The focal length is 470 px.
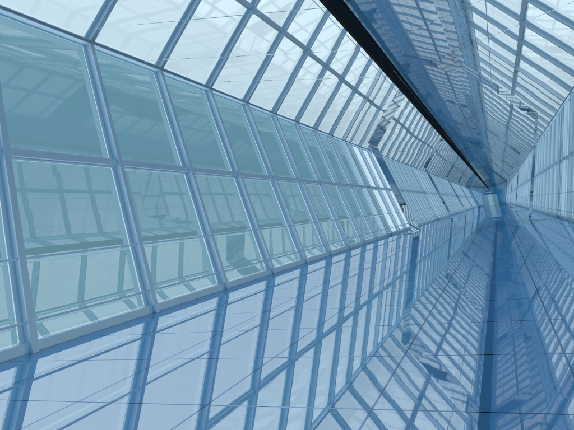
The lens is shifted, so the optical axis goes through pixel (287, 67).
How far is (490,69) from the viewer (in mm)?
11233

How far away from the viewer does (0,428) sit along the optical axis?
2.84 metres

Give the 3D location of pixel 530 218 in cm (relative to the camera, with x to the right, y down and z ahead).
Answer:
(1022, 634, 1992)

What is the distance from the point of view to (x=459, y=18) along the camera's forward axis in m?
7.73

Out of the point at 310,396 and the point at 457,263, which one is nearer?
the point at 310,396

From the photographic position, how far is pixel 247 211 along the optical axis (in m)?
10.8

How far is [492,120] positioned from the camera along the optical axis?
18.5m

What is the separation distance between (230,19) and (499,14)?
4.64 metres

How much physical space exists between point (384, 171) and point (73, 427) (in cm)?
2088

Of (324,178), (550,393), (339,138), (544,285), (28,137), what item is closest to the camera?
(550,393)

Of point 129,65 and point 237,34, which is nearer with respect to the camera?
point 237,34

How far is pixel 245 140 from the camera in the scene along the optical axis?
38.0 m

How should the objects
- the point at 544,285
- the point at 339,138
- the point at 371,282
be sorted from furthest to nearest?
the point at 339,138 > the point at 371,282 > the point at 544,285

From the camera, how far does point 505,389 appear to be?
8.30 ft

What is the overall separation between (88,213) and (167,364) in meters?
47.3

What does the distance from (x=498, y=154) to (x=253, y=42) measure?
3025cm

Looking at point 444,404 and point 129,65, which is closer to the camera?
point 444,404

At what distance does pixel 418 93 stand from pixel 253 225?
4.92 meters

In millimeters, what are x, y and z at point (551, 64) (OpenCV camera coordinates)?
(7036, -85, 12634)

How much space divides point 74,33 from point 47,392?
19.1 ft

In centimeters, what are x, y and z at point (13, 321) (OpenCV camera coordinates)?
(-2609, 2431, 4531)

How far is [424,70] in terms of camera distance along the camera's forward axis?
981 cm

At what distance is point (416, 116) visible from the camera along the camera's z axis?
14298mm
